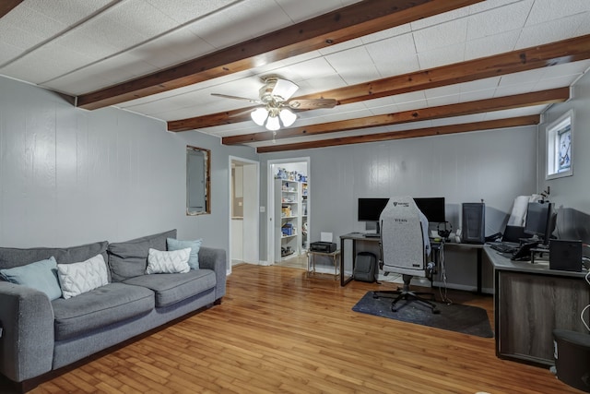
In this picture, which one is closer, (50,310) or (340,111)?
(50,310)

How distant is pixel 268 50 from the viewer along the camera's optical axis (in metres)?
1.89

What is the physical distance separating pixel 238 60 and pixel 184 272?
2.39 meters

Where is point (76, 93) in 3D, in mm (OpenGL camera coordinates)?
(-2244, 1058, -3018)

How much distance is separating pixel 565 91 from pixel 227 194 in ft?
14.9

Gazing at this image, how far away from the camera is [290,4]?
1620mm

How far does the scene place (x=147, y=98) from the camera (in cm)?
317

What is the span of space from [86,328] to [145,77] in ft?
6.86

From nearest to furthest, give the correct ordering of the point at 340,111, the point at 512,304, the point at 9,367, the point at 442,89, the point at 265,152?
the point at 9,367 → the point at 512,304 → the point at 442,89 → the point at 340,111 → the point at 265,152

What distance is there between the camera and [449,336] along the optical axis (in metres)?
2.81

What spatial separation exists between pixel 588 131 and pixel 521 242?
1.10m

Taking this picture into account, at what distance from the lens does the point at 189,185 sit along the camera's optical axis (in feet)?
14.8

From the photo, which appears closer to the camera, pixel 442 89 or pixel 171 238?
pixel 442 89

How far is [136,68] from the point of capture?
2.44 meters

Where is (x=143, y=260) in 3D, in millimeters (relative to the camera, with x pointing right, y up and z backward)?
(-1719, -721, -3336)

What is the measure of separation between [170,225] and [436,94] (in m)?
3.69

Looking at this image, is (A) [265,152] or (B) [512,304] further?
(A) [265,152]

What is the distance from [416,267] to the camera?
3301mm

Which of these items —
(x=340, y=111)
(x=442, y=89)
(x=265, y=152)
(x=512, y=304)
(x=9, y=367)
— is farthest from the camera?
(x=265, y=152)

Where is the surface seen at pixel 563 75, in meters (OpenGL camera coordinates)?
(2.33, 1.05, -2.55)

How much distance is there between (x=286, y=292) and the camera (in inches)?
163

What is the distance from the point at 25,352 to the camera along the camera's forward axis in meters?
1.95

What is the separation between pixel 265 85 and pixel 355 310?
8.70 feet
